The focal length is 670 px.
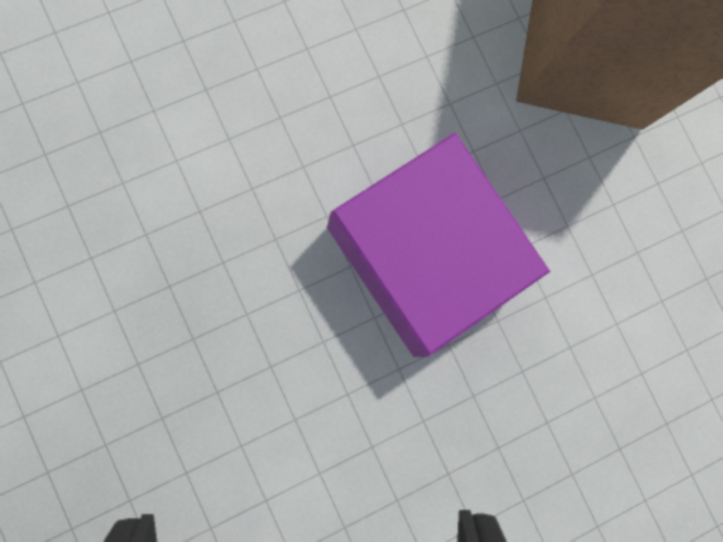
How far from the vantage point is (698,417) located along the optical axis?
0.194 meters

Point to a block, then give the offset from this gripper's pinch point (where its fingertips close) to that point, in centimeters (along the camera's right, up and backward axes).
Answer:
(435, 246), offset (2.7, 5.0, -5.9)

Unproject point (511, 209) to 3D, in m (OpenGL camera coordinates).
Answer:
(0.044, 0.018, -0.197)

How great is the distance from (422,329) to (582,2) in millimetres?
86

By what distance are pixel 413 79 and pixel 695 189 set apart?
0.300ft

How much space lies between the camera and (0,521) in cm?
17.3

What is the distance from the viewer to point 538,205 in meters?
0.197

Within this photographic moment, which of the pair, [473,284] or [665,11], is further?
[473,284]

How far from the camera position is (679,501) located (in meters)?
0.191

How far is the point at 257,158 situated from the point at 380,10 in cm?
5.8

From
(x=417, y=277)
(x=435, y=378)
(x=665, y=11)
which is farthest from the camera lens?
(x=435, y=378)

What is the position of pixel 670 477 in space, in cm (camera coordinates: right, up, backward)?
(8.8, -5.9, -19.1)

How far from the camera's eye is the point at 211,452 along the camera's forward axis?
0.590ft

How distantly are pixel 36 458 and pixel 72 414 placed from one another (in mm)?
14

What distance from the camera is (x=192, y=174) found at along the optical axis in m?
0.188

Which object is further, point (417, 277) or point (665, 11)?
point (417, 277)

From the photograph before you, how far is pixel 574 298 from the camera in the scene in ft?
0.640

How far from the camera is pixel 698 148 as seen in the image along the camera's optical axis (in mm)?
205
